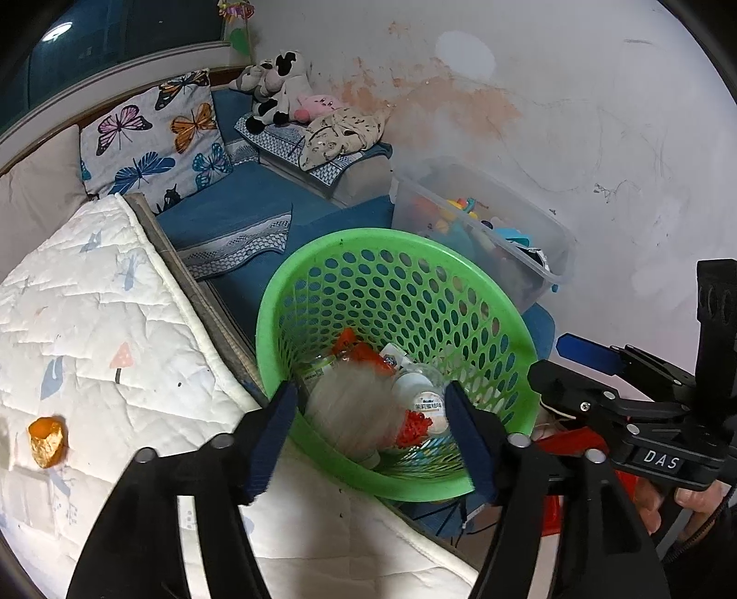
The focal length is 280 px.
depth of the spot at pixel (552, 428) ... 80.7 centimetres
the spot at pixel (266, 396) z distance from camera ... 18.4 centimetres
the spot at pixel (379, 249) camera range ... 31.3 centimetres
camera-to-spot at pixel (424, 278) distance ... 34.0 centimetres
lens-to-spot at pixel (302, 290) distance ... 27.1 centimetres
